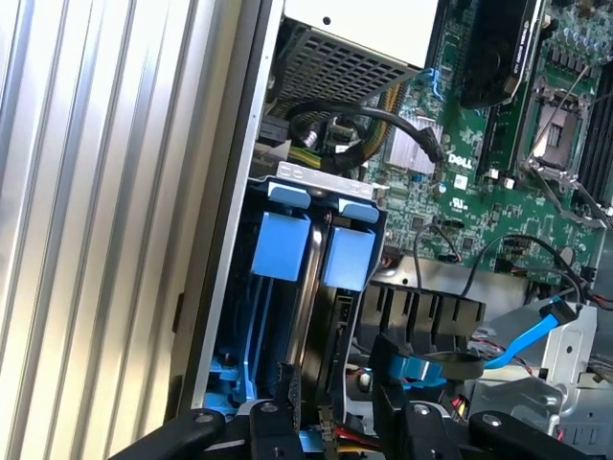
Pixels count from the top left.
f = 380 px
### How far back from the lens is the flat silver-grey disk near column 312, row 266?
168 mm

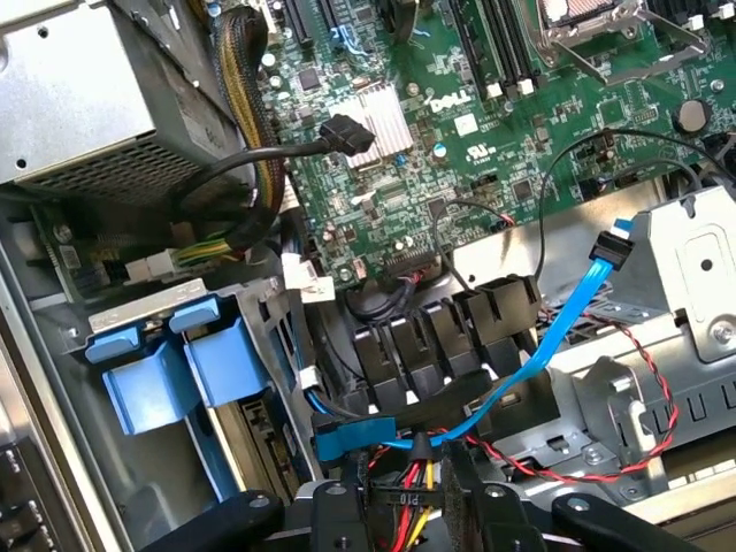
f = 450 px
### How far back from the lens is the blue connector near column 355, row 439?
169 mm

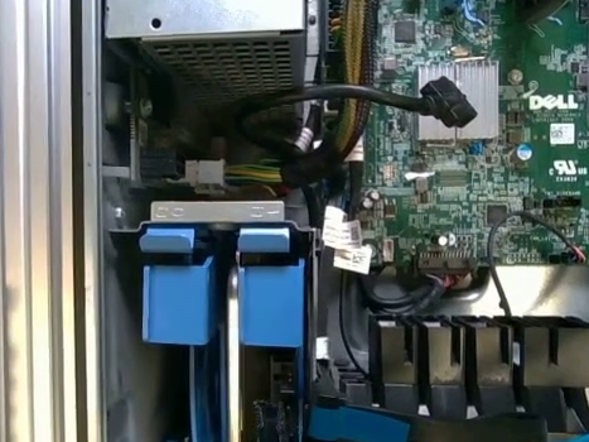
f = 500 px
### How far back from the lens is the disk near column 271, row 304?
162 mm

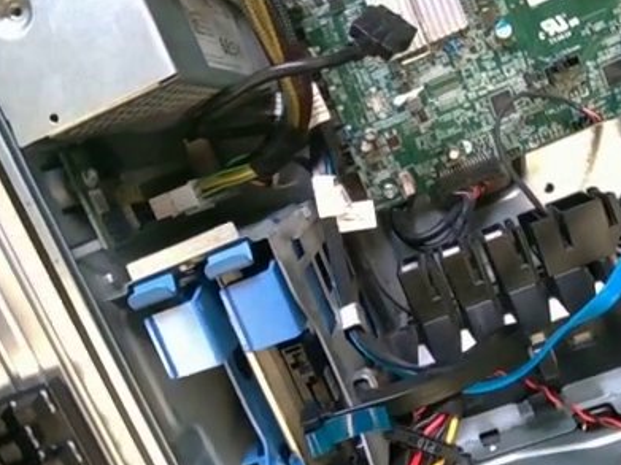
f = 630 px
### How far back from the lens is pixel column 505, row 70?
329 mm

